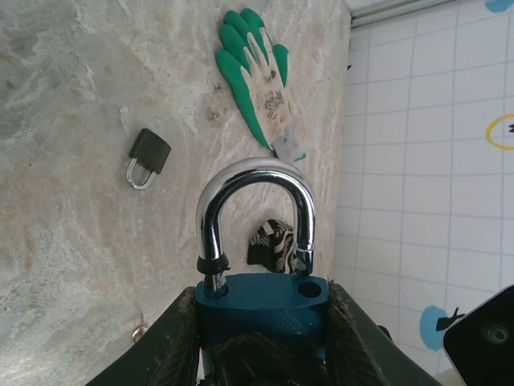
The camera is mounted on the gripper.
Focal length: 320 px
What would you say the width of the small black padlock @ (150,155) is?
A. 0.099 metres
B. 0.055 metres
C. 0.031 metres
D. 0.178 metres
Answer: C
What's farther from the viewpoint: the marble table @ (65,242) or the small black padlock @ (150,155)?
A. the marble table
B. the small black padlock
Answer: B
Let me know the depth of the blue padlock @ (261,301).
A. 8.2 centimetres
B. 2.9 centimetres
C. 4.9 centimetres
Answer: A
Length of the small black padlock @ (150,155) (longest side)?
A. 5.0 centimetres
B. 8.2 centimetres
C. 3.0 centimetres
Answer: A
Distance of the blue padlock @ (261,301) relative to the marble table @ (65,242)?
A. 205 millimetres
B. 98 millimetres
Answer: A
